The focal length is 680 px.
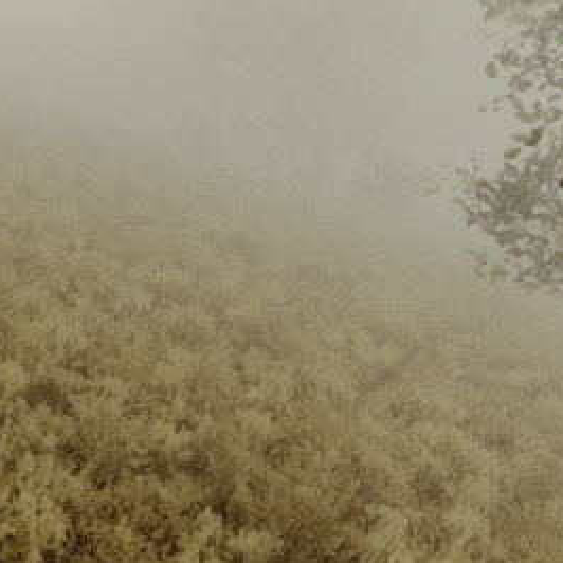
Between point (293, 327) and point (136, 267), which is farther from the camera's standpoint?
point (136, 267)

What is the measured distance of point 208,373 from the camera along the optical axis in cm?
644

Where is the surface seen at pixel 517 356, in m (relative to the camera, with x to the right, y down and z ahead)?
(3.46, 1.19, 11.18)

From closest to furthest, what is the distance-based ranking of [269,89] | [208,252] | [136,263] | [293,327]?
[293,327] < [136,263] < [208,252] < [269,89]

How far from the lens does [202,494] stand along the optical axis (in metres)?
4.82

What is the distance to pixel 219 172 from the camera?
30996 mm

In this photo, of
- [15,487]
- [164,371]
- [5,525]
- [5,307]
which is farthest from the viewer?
[5,307]

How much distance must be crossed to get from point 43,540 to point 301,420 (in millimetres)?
3308

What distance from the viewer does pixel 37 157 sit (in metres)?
19.9

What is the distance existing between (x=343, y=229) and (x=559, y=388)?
1326cm

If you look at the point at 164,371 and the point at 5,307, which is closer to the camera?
the point at 164,371

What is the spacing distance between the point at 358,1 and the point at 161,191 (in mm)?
30943

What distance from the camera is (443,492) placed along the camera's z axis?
23.1 feet

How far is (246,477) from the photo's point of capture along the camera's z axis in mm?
5073

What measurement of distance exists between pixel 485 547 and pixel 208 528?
2.22 meters

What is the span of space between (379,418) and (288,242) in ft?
32.7

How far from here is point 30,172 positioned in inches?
659

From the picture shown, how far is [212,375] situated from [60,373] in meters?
1.48

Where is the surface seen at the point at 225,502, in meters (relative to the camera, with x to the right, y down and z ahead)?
(-0.46, 1.77, 5.30)

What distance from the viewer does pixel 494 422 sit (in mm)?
8287

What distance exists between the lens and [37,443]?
483 cm

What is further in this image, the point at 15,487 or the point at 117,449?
the point at 117,449

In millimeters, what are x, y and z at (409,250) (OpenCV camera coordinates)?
(3693, -857, 22058)
